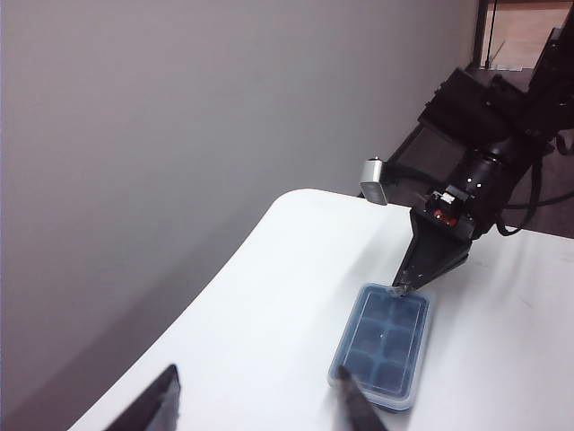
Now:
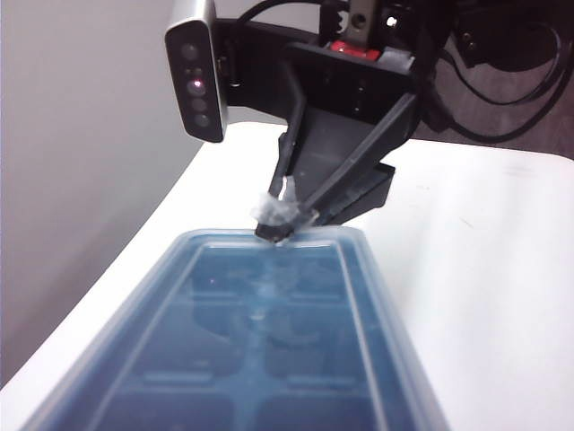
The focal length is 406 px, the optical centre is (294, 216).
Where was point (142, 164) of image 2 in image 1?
[202, 215]
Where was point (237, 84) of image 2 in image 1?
moved
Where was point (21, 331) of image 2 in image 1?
[73, 362]
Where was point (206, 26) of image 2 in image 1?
moved
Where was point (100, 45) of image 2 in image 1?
[186, 109]
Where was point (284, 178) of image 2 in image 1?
moved
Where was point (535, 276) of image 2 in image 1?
out of view
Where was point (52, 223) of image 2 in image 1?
[120, 261]
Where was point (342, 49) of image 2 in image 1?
moved
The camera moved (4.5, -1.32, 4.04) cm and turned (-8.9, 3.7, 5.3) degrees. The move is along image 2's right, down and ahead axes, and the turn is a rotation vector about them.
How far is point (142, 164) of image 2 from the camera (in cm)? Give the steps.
Match in image 1: (202, 215)
Lens distortion: small
Corrected for the turn = (202, 215) rotated by (8.9, -3.7, -5.3) degrees = (170, 161)
Parallax in x = 170 - 142 = 28 px
Pixels from centre = 170 - 294 = -124 px
Depth = (focal length · move right - pixels from centre · move ahead) / parallax = (406 · 4.5 - (-124) · 4.04) / 28 = (1827 - (-500.96)) / 28 = 2327.96 / 28 = 83.1 cm
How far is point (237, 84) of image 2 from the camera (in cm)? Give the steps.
Match in image 1: it moved, so can't triangulate
Estimated depth ≈ 22.8 cm
